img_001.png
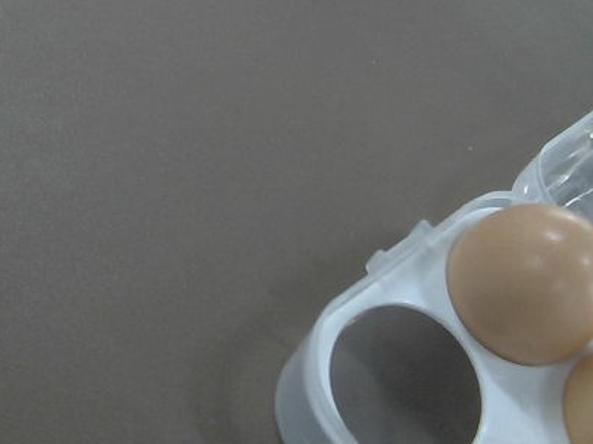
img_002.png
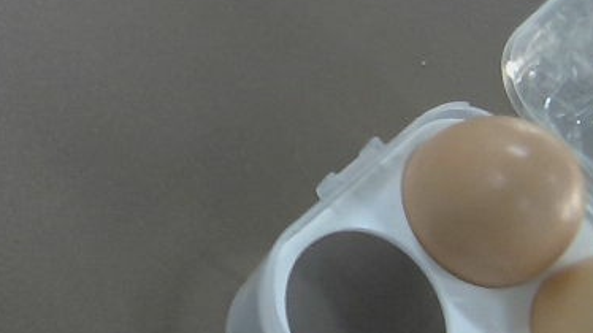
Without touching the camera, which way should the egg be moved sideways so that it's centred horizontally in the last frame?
left
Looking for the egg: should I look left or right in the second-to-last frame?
right
